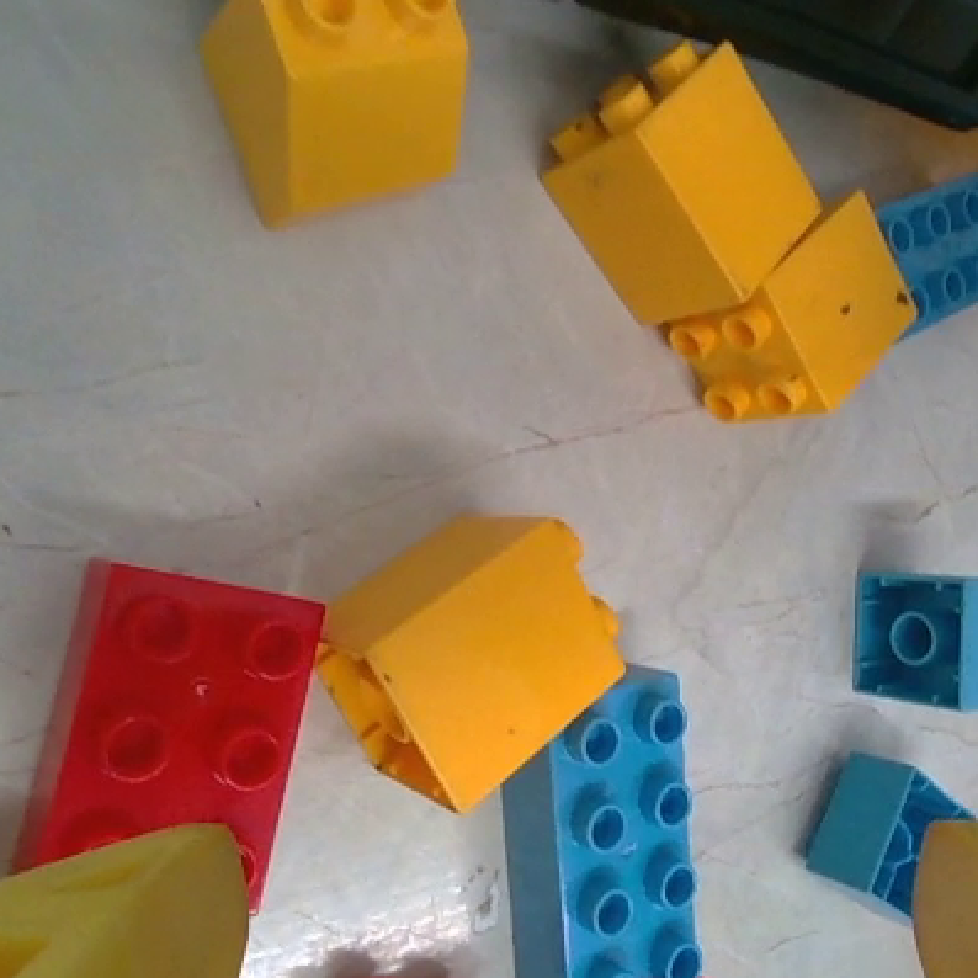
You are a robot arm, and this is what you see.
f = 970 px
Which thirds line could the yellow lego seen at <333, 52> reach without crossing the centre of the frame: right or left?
Left

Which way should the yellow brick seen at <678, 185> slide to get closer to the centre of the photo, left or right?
Left

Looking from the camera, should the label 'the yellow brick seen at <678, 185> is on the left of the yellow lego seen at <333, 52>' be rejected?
Yes

